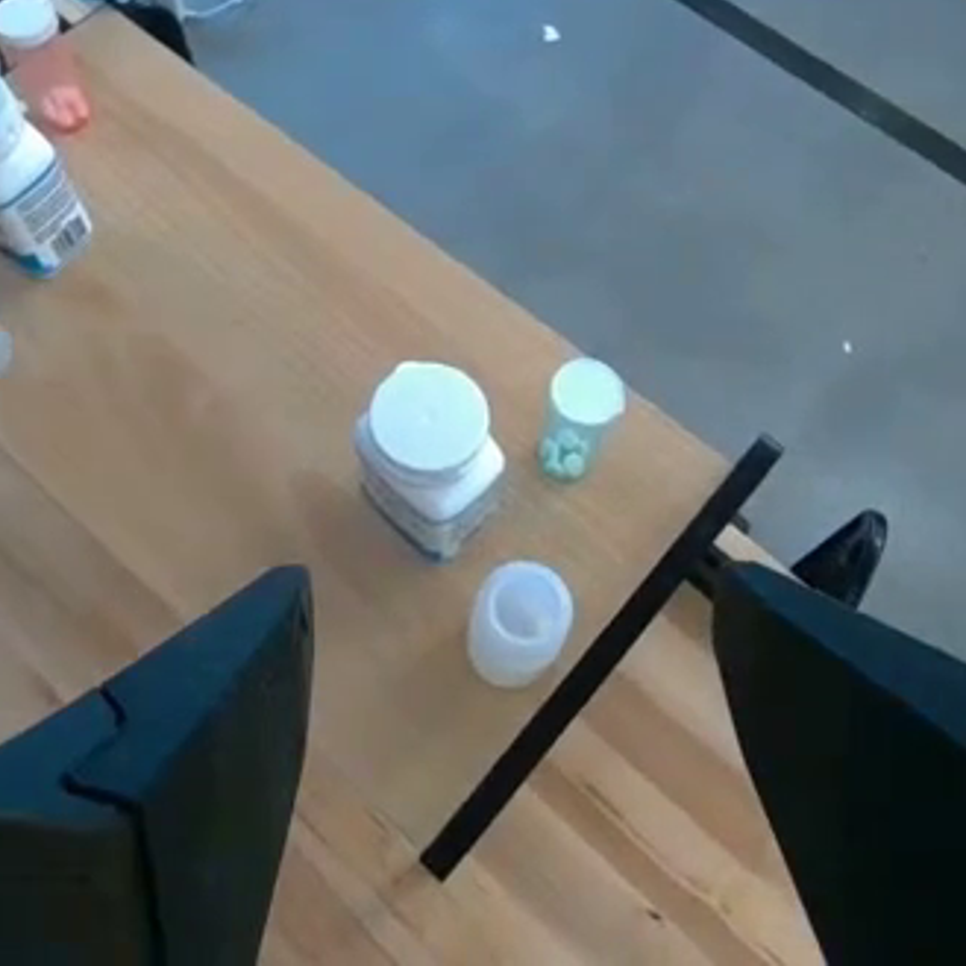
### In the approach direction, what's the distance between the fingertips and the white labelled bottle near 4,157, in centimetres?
About 28.9 centimetres.

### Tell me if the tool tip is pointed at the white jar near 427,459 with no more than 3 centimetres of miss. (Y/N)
N.

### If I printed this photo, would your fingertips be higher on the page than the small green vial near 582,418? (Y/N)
N.

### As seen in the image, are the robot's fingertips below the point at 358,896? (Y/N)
N.

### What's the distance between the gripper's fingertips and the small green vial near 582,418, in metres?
About 0.234 metres.

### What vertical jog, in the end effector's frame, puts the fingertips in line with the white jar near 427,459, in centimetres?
Down 5.8 centimetres.

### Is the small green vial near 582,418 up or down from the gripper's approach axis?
Down.

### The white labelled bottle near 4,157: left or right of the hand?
Left.

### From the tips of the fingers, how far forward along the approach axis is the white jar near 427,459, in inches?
About 7.4 inches.

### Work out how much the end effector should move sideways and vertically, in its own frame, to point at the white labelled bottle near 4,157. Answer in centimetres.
Left 18.1 centimetres; up 2.9 centimetres.

